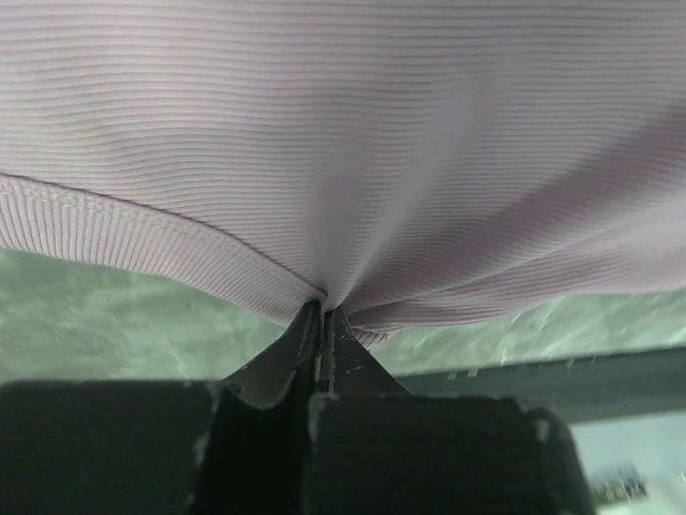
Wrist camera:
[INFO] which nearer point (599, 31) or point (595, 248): point (599, 31)
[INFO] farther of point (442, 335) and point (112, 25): point (442, 335)
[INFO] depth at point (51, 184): 4.1in
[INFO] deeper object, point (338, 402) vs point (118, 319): point (118, 319)
